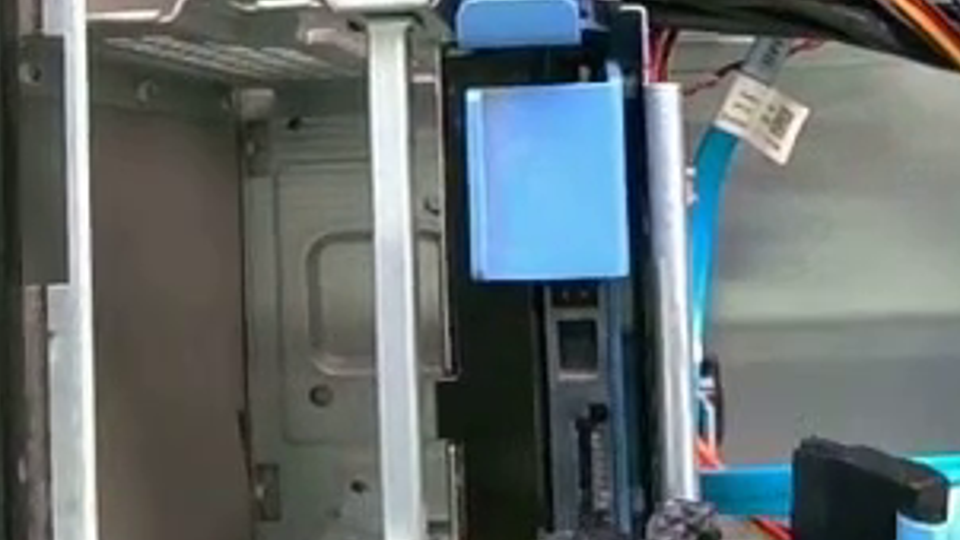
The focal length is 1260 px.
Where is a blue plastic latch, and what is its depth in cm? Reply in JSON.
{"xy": [545, 147], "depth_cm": 17.0}
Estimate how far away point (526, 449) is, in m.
0.173
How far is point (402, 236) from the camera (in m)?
0.172
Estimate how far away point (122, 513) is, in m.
0.224
